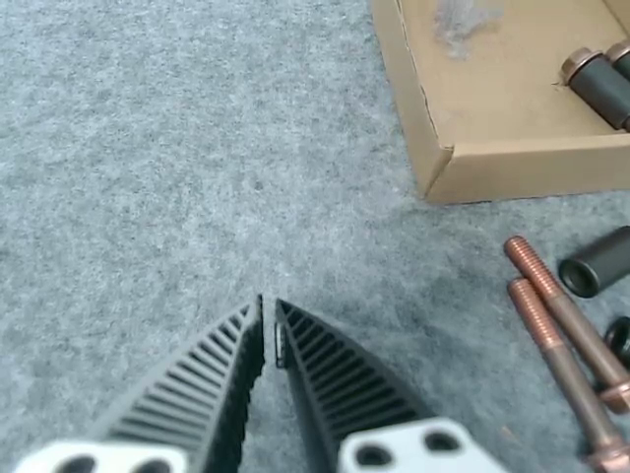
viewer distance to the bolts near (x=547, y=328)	16.4 centimetres
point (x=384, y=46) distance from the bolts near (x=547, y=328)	15.3 centimetres
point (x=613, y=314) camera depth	17.2 centimetres
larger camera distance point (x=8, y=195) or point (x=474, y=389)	point (x=8, y=195)
